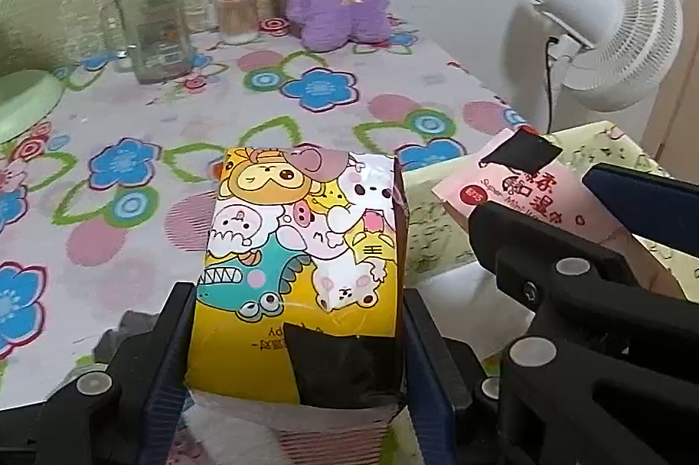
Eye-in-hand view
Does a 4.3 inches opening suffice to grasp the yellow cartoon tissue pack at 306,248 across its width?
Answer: Yes
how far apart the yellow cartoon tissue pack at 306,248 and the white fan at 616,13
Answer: 30.4 inches
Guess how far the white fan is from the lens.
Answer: 23.8 inches
